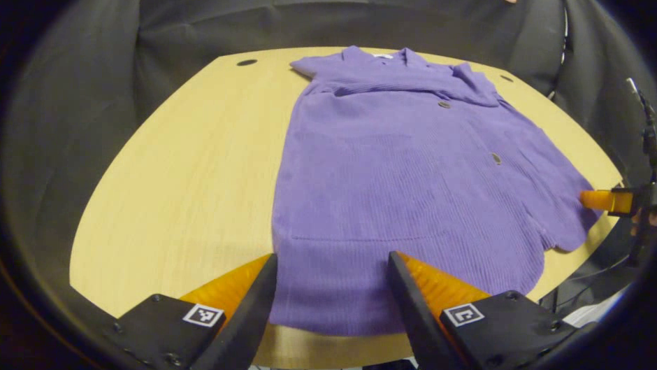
Input: Please report the distance between the lens and the wooden table located at 184,175.
Output: 0.224m
Input: camera to the purple ribbed button-up garment located at 407,175 distance pls
Output: 0.216m
Input: Not the pixel distance, the real one: how far is the wooden table located at 184,175 from the spot at pixel 326,92?
Output: 0.242m
Input: Estimate the distance between the camera and the spot at pixel 205,252.
Output: 0.163m
Input: How far from the camera would you say the spot at pixel 500,124 is?
Output: 0.291m
Input: What depth does the camera see the spot at pixel 199,140 at?
Output: 0.269m
Input: What's the straight distance from the purple ribbed button-up garment located at 407,175 over to the spot at pixel 465,87?
Output: 0.350m
